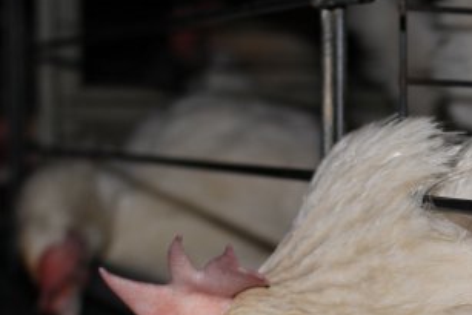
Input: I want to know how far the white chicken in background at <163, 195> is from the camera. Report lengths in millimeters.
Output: about 1030 mm
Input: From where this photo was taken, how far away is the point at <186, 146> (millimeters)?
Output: about 1072 mm
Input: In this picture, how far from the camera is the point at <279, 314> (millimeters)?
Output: about 578 mm
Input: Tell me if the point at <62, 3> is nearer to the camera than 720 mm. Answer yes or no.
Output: no
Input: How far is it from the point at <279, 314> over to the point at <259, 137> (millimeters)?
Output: about 508 mm
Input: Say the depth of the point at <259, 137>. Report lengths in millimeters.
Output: about 1068 mm
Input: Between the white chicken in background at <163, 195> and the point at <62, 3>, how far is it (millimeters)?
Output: about 365 mm
